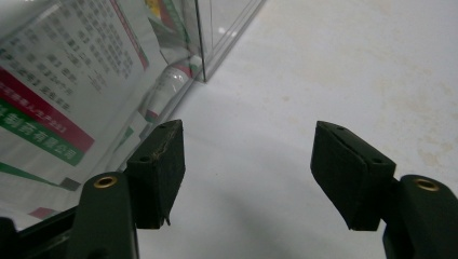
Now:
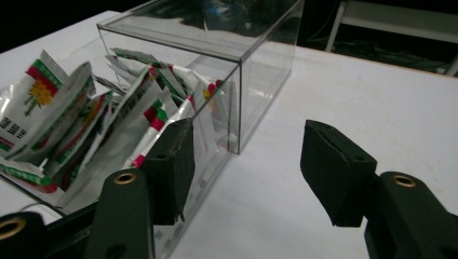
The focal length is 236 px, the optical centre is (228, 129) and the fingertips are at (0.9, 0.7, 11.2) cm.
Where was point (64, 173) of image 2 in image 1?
out of view
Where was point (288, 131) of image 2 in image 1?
[272, 53]
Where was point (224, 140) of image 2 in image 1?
[183, 64]
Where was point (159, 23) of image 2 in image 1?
out of view
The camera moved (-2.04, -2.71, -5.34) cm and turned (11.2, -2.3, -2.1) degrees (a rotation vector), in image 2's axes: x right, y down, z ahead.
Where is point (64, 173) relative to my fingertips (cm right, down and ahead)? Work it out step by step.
Match in image 1: out of view, so can't triangulate
Estimated depth ≈ 15.1 cm
Right of the camera = (x - centre x) * depth / focal length = (64 - 228) * 15.1 / 236 = -10.5 cm
Down from the camera = (y - centre y) * depth / focal length = (173 - 129) * 15.1 / 236 = 2.8 cm
Offset = (right, down, depth) - fingertips = (-10.5, 2.8, 15.1) - (0.9, 0.7, 11.2) = (-11.4, 2.1, 3.9) cm
If I closed now, would that point be between the fingertips? no
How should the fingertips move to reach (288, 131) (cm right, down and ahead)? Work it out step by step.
Match in image 1: (272, 53)
Lens distortion: small
Corrected for the turn = (272, 53) rotated by (-11.2, 2.3, 2.1) degrees = (282, 103)
Shift in y = 103 - 131 = -28 px
Pixels from centre = 103 - 129 = -26 px
Depth = (focal length * move down - pixels from centre * move ahead) / shift = (236 * (-2.71) - (-26) * (-5.34)) / (-28) = (-639.56 - 138.84) / (-28) = -778.4 / (-28) = 27.8 cm
Right of the camera = (x - centre x) * depth / focal length = (288 - 228) * 27.8 / 236 = 7.1 cm
Down from the camera = (y - centre y) * depth / focal length = (131 - 129) * 27.8 / 236 = 0.2 cm
Offset = (right, down, depth) - fingertips = (7.1, 0.2, 27.8) - (0.9, 0.7, 11.2) = (6.2, -0.5, 16.6) cm
If I closed now, would that point be between the fingertips? no
